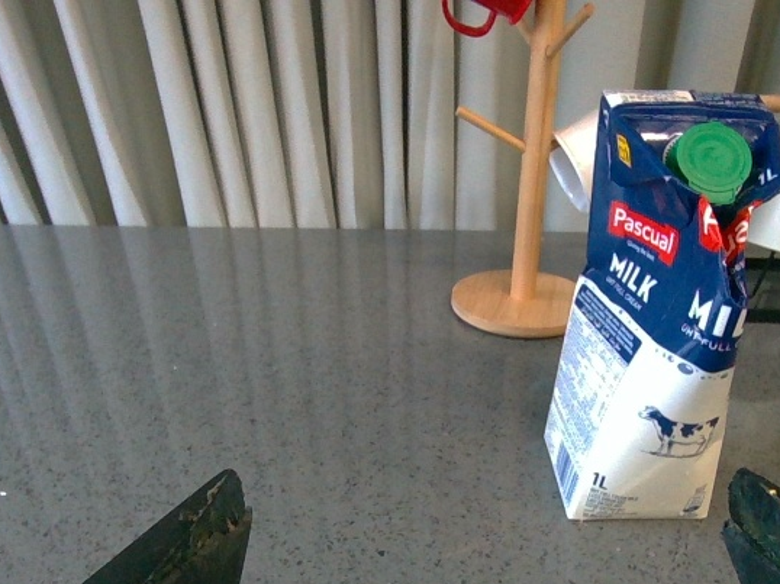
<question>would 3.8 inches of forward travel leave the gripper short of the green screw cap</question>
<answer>Yes.</answer>
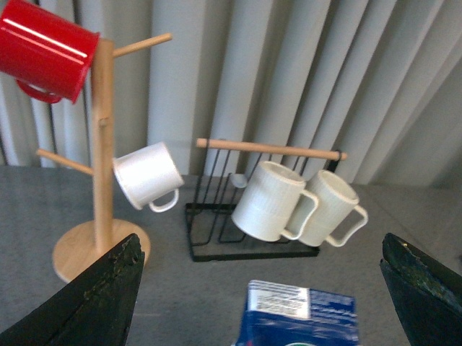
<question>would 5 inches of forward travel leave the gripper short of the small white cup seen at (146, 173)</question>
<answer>Yes.</answer>
